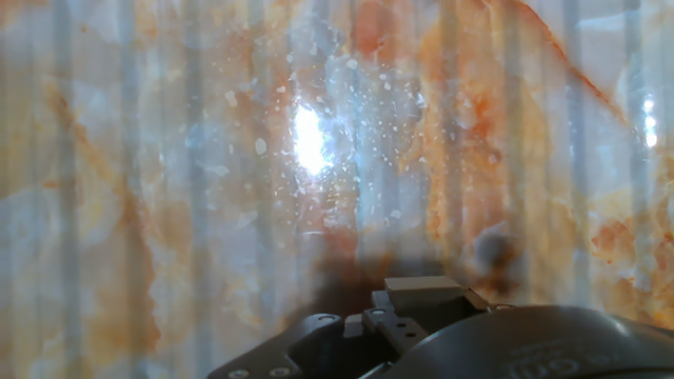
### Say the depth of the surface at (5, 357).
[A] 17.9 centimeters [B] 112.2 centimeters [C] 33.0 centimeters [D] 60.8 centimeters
[C]

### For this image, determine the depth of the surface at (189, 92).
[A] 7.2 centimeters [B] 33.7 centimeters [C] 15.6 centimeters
[B]

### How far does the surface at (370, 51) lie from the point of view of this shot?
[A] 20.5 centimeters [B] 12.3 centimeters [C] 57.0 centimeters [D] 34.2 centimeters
[D]

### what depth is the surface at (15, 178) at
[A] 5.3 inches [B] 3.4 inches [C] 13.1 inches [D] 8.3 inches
[C]

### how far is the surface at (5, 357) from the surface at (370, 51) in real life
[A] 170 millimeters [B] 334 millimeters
[B]

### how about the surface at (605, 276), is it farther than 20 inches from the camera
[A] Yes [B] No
[B]

